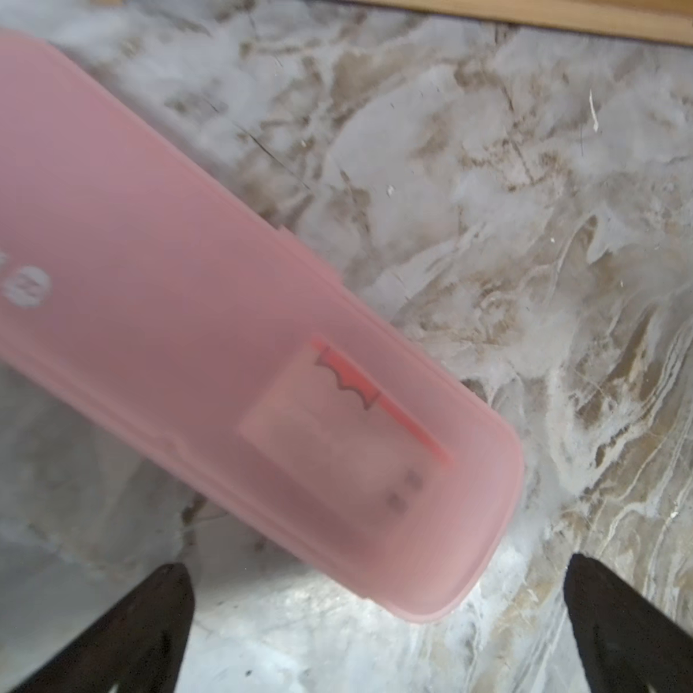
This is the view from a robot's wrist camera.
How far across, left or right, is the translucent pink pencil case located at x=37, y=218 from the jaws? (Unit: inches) 4 left
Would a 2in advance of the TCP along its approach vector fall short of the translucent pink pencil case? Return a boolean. True
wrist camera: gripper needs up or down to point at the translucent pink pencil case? up
